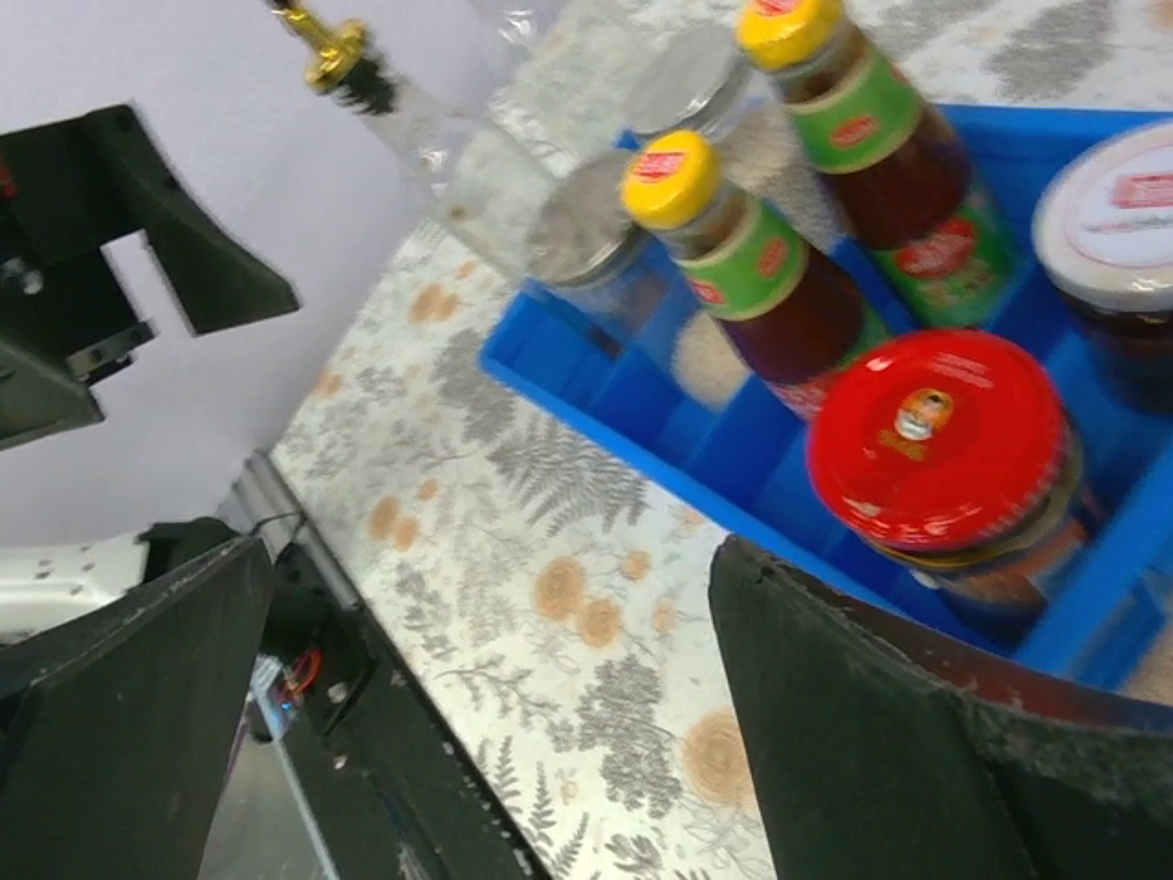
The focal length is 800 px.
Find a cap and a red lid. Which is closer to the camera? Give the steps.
Cap: at (669, 187), depth ≈ 25.6 cm
Red lid: at (933, 435), depth ≈ 21.7 cm
Compare the depths: 21.7 < 25.6
Answer: red lid
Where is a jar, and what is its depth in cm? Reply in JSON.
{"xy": [1150, 206], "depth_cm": 24.0}
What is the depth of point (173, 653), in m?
0.105
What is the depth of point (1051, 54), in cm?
39.7
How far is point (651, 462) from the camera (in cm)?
36.0
